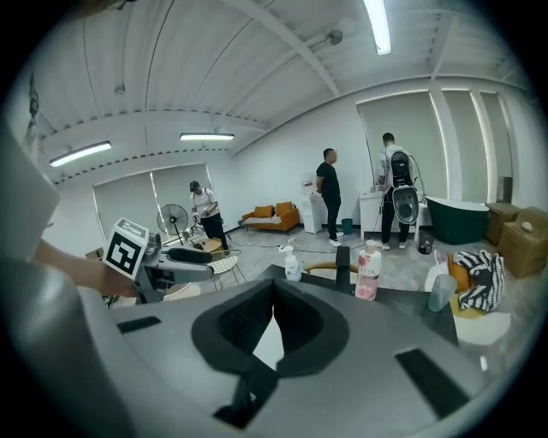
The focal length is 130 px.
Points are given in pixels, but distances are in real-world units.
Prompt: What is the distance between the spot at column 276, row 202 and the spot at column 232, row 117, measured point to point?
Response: 2.30 m.

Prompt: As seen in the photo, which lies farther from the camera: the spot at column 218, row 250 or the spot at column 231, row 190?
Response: The spot at column 231, row 190.

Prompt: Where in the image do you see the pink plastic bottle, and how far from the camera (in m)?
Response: column 370, row 272, 0.29 m

